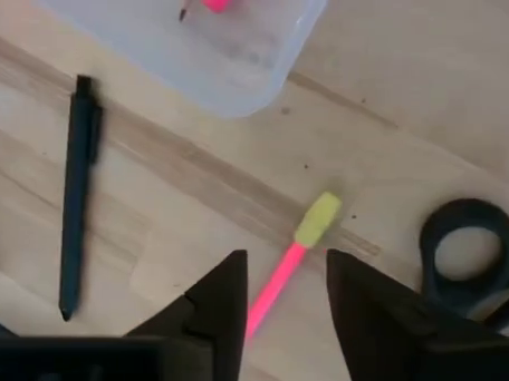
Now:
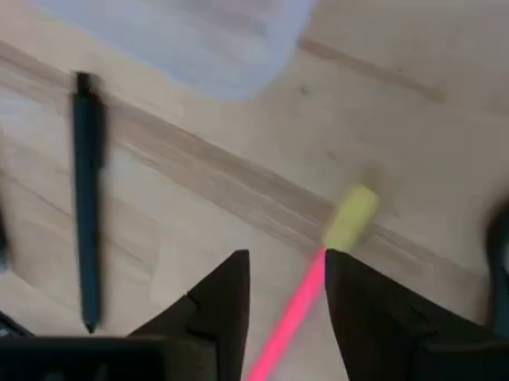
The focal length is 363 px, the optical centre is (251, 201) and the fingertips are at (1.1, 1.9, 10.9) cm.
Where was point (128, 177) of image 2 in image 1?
[119, 173]
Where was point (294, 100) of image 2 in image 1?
[276, 119]
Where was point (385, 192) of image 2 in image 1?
[346, 198]
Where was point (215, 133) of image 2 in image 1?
[207, 140]
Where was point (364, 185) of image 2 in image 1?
[330, 192]
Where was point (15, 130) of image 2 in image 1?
[4, 122]
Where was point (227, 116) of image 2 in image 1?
[219, 127]
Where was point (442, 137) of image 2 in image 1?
[392, 158]
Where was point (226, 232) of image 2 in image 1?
[209, 227]
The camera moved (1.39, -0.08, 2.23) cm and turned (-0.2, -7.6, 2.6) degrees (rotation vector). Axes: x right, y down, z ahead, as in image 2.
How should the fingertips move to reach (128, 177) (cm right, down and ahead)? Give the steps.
Same point in image 1: (119, 173)
Lens distortion: small
Without the rotation = (119, 173) rotated by (0.2, 7.6, -2.6) degrees = (170, 178)
Disparity in x = 170 - 128 = 42 px
Pixels from centre = 170 - 251 = -81 px
Depth = (focal length * move right - pixels from centre * move ahead) / disparity = (363 * 1.39 - (-81) * 2.23) / 42 = (504.57 - (-180.63)) / 42 = 685.2 / 42 = 16.3 cm
Right of the camera = (x - centre x) * depth / focal length = (128 - 251) * 16.3 / 363 = -5.5 cm
Down from the camera = (y - centre y) * depth / focal length = (177 - 201) * 16.3 / 363 = -1.1 cm
From the fingertips = (right, down, depth) - fingertips = (-5.5, -1.1, 16.3) - (1.1, 1.9, 10.9) = (-6.6, -3.0, 5.4) cm
Between the fingers? no
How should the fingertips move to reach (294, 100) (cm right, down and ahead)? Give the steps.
Same point in image 1: (276, 119)
Lens distortion: small
Without the rotation = (276, 119) rotated by (0.2, 7.6, -2.6) degrees = (321, 114)
Disparity in x = 321 - 294 = 27 px
Pixels from centre = 321 - 251 = 70 px
Depth = (focal length * move right - pixels from centre * move ahead) / disparity = (363 * 1.39 - 70 * 2.23) / 27 = (504.57 - 156.1) / 27 = 348.47 / 27 = 12.9 cm
Right of the camera = (x - centre x) * depth / focal length = (294 - 251) * 12.9 / 363 = 1.5 cm
Down from the camera = (y - centre y) * depth / focal length = (100 - 201) * 12.9 / 363 = -3.6 cm
From the fingertips = (right, down, depth) - fingertips = (1.5, -3.6, 12.9) - (1.1, 1.9, 10.9) = (0.4, -5.5, 2.0) cm
Between the fingers? no
